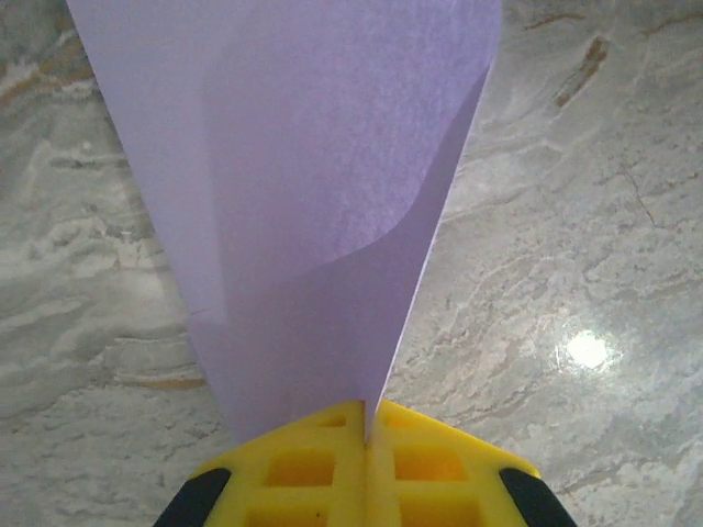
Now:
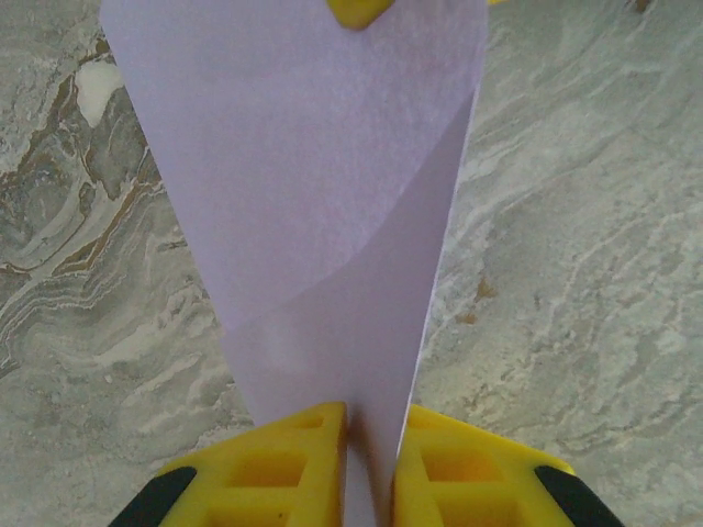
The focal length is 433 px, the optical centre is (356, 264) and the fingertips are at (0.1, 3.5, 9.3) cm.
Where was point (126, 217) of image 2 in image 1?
[8, 111]
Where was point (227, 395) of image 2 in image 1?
[114, 351]
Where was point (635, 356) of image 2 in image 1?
[504, 356]
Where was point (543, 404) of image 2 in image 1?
[434, 387]
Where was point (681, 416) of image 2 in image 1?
[522, 403]
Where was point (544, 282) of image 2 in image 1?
[456, 288]
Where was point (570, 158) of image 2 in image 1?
[495, 196]
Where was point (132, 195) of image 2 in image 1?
[24, 86]
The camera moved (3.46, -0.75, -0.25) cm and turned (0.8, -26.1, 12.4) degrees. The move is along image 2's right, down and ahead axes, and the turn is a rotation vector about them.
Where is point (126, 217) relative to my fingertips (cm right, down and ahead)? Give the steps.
Match in image 1: (8, 111)
Lens distortion: small
With the camera's turn undone = (8, 111) rotated by (-0.8, 26.1, -12.4) degrees = (241, 192)
Disparity in x = 241 - 126 = 115 px
Pixels from centre = 241 - 356 = -115 px
Depth = (focal length · move right - pixels from centre · move ahead) / disparity = (433 · 3.46 - (-115) · (-0.25)) / 115 = (1498.18 - 28.75) / 115 = 1469.43 / 115 = 12.8 cm
Right of the camera = (x - centre x) · depth / focal length = (126 - 356) · 12.8 / 433 = -6.8 cm
Down from the camera = (y - centre y) · depth / focal length = (217 - 264) · 12.8 / 433 = -1.4 cm
From the fingertips = (right, down, depth) - fingertips = (-6.8, -1.4, 12.8) - (0.1, 3.5, 9.3) = (-6.9, -4.9, 3.5) cm
Is that point where the fingertips would close? no
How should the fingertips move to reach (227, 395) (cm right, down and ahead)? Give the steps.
Match in image 1: (114, 351)
Lens distortion: small
With the camera's turn undone = (114, 351) rotated by (-0.8, 26.1, -12.4) degrees = (352, 371)
Disparity in x = 352 - 227 = 125 px
Pixels from centre = 352 - 356 = -4 px
Depth = (focal length · move right - pixels from centre · move ahead) / disparity = (433 · 3.46 - (-4) · (-0.25)) / 125 = (1498.18 - 1) / 125 = 1497.18 / 125 = 12.0 cm
Right of the camera = (x - centre x) · depth / focal length = (227 - 356) · 12.0 / 433 = -3.6 cm
Down from the camera = (y - centre y) · depth / focal length = (395 - 264) · 12.0 / 433 = 3.6 cm
From the fingertips = (right, down, depth) - fingertips = (-3.6, 3.6, 12.0) - (0.1, 3.5, 9.3) = (-3.7, 0.1, 2.7) cm
Is that point where the fingertips would close? no
